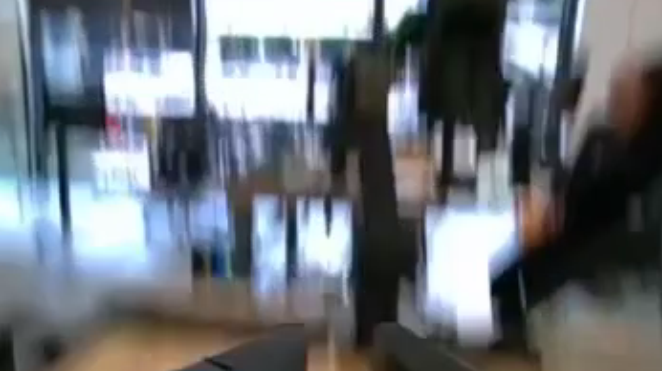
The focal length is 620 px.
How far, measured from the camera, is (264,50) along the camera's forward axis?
4113 mm

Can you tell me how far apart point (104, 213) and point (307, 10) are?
1916 millimetres

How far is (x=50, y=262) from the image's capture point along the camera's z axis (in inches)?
148.95

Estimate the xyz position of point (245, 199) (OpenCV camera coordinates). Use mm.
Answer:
(-305, 52, 2188)

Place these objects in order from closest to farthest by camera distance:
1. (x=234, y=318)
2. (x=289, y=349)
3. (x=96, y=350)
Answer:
(x=289, y=349) < (x=96, y=350) < (x=234, y=318)

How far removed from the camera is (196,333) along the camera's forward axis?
832 millimetres

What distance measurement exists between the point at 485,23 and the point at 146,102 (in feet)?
12.792

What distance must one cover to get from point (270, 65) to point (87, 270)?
5.775 ft

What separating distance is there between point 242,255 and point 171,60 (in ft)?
7.543

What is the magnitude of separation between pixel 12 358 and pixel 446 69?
1.925 ft

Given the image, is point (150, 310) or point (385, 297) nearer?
point (385, 297)

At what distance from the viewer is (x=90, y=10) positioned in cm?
412.8

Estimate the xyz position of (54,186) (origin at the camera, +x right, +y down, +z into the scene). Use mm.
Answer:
(-1930, 3, 4191)

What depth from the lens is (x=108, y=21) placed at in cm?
412.9

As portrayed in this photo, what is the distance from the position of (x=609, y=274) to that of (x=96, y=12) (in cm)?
404.9

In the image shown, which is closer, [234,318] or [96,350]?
[96,350]

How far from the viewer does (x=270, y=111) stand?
13.604 feet

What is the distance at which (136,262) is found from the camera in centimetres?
387.0

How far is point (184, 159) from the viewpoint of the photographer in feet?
13.616

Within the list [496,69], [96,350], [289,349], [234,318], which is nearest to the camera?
[289,349]

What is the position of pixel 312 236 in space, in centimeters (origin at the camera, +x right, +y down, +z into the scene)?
(-9.5, 25.2, 305.0)

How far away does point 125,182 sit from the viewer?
13.671 ft

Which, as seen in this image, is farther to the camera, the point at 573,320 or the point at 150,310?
the point at 150,310
